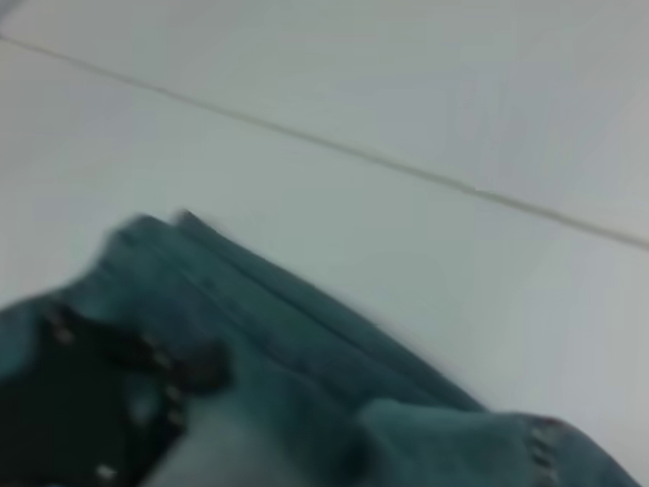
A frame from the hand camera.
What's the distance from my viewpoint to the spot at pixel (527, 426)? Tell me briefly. 40.0 cm.
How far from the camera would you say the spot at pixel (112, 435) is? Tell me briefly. About 36.3 cm from the camera.
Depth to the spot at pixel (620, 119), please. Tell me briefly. 53.7 cm or so.
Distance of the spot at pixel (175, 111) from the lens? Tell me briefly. About 69.4 cm.
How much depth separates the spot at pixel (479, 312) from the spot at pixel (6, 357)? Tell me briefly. It's 8.5 cm farther away.
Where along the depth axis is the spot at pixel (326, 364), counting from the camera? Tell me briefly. Looks like 48.1 cm.
